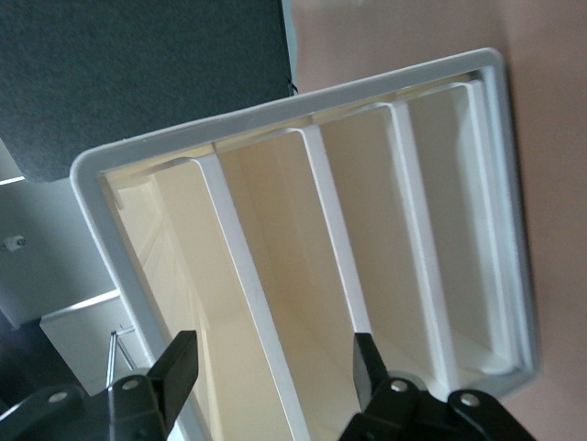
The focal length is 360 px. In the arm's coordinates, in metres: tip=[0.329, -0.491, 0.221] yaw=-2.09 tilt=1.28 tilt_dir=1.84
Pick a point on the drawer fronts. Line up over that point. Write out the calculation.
Drawer fronts: at (367, 230)
Where the gripper would land: right of the picture
Gap right in the picture ≈ -0.094 m
Gap up in the picture ≈ -0.063 m
Picture right, in the arm's axes = (cos(yaw), sin(yaw)) = (cos(-2.09), sin(-2.09)) = (-0.496, -0.868)
Picture up, in the arm's axes = (-sin(yaw), cos(yaw)) = (0.868, -0.496)
Move = gap right × picture right + gap up × picture up = -0.094 × (-0.496, -0.868) + (-0.063) × (0.868, -0.496) = (-0.008, 0.113) m
New position = tip + move = (0.329, -0.491) + (-0.008, 0.113) = (0.321, -0.378) m
Length of the move = √((-0.008)² + 0.113²) = 0.113 m
Lined up before moving (within 0.02 m)? 0.113 ≥ 0.02, so no
